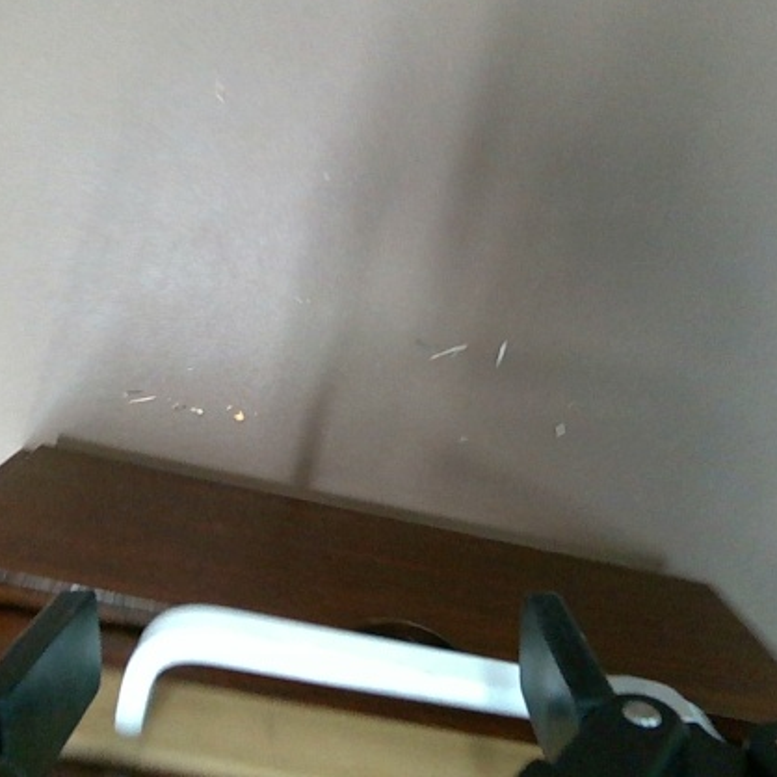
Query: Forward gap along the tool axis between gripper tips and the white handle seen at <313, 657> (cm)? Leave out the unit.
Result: 1.6
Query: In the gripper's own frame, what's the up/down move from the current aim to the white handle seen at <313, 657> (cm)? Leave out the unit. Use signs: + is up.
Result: -2.0
